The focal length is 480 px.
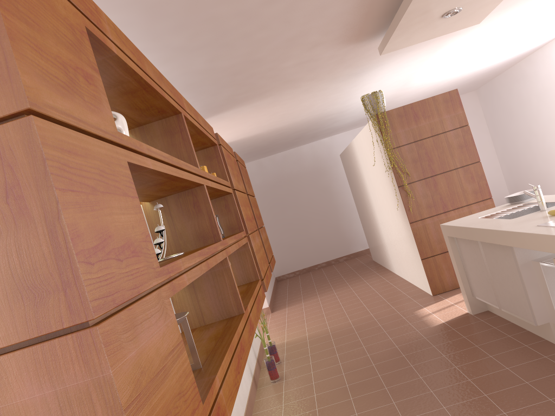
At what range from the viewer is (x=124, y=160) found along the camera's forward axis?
1.13 meters

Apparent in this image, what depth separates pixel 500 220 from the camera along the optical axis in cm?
334

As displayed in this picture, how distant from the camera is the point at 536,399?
2.46 m

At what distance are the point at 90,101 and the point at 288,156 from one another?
8843 mm

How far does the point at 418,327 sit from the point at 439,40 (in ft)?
9.42

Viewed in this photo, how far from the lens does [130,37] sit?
8.84ft

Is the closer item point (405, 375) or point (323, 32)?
point (405, 375)

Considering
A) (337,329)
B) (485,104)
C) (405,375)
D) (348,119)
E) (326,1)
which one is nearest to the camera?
(326,1)

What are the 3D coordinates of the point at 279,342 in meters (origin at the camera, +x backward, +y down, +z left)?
(-5.11, 1.43, -0.02)

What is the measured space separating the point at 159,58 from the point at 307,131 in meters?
5.24

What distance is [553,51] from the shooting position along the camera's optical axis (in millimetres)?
6917

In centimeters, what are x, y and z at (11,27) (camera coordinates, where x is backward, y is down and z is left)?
(-76, -29, 42)

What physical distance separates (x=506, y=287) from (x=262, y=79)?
261cm

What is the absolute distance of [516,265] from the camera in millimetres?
3020

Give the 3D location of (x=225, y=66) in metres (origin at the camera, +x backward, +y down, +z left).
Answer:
(-3.66, -1.07, 0.40)

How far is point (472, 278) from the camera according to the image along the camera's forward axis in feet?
12.9

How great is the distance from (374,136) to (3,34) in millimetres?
4931

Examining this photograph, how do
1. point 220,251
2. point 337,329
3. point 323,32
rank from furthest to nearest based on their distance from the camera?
point 337,329 → point 323,32 → point 220,251

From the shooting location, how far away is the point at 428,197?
5036 mm

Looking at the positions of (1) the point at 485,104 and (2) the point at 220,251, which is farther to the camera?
(1) the point at 485,104

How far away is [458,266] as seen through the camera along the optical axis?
13.3 feet

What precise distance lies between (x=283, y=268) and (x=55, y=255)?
9139 millimetres
